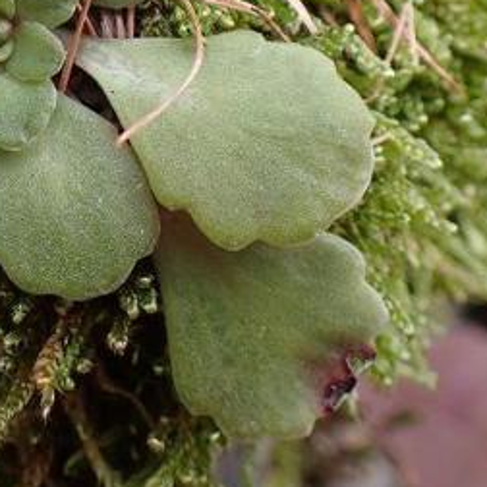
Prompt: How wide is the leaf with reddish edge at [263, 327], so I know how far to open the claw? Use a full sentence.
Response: Width-wise, the leaf with reddish edge at [263, 327] comes in at 1.6 cm.

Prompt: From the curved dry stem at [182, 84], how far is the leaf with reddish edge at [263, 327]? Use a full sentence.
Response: Going straight from the curved dry stem at [182, 84] to the leaf with reddish edge at [263, 327] covers 1.9 cm.

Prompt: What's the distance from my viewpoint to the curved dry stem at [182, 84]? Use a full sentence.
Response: The curved dry stem at [182, 84] sits 11.2 cm from the camera.

